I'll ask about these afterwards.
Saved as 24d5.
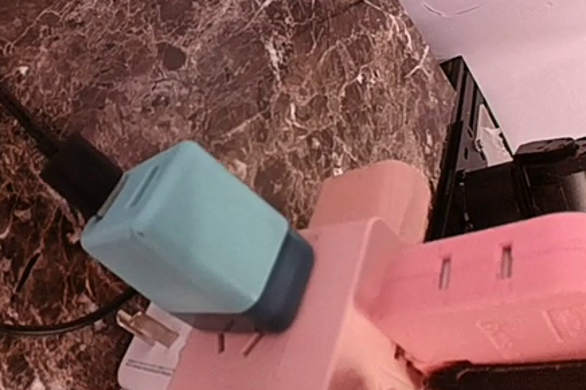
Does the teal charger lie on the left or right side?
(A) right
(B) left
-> (B) left
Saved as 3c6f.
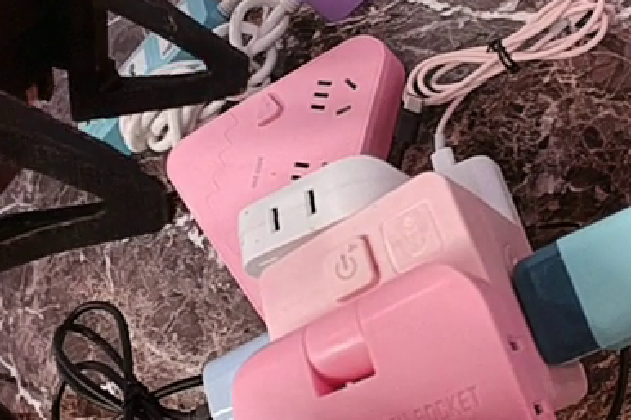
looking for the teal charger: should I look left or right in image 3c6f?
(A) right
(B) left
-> (A) right
